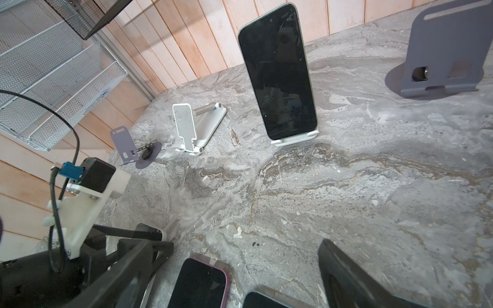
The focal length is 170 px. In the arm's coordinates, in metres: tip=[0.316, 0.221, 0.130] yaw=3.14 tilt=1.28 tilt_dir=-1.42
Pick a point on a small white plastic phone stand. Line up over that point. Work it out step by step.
Small white plastic phone stand: at (293, 139)
Spot straight below the gripper: (288, 284)
Gap right in the picture: about 0.049 m
Gap up in the picture: about 0.160 m
Picture right, in the arm's axes = (cos(yaw), sin(yaw)) = (cos(3.14), sin(3.14)) = (-1.000, 0.002)
Picture up, in the arm's axes = (-sin(yaw), cos(yaw)) = (-0.002, -1.000)
Move = gap right * picture right + gap up * picture up = 0.049 * (-1.000, 0.002) + 0.160 * (-0.002, -1.000) = (-0.049, -0.160) m
Goal = tip + move = (0.316, 0.221) + (-0.049, -0.160) = (0.267, 0.061) m
Length of the move = sqrt((-0.049)^2 + (-0.160)^2) = 0.167 m
Already lined up (within 0.02 m)? 0.167 >= 0.02, so no
